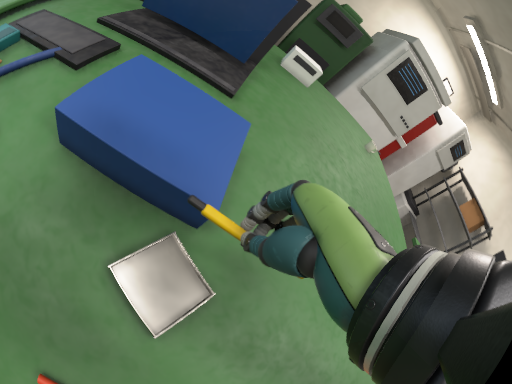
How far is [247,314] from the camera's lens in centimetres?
29.4

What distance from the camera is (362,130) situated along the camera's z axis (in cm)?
163.9

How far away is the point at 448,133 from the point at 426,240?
1.968 metres

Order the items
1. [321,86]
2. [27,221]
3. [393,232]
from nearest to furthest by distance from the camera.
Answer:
[27,221] → [393,232] → [321,86]

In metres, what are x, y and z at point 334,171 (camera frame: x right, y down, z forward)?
(0.302, -0.079, 0.750)

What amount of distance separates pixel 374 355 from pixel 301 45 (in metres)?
2.546

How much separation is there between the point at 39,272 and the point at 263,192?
435mm

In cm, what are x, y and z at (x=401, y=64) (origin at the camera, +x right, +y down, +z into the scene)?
(158.4, -138.8, 153.6)

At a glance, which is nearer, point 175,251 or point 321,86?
point 175,251

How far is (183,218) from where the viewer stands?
0.297 m

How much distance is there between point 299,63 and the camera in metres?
1.020

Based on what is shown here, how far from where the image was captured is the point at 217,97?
51.6 cm

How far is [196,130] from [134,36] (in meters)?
0.462

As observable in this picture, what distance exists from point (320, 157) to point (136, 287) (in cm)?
69.2

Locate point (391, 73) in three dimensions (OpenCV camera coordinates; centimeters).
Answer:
(149.4, -130.6, 165.6)

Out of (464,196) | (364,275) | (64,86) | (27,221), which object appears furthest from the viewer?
(464,196)

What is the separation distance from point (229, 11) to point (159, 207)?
2.081 feet

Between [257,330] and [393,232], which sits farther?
[393,232]

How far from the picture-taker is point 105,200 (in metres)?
0.242

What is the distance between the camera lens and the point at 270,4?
1.459 feet

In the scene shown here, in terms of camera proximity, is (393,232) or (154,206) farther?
(393,232)

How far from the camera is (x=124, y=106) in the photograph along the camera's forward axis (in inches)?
9.31

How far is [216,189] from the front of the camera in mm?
275
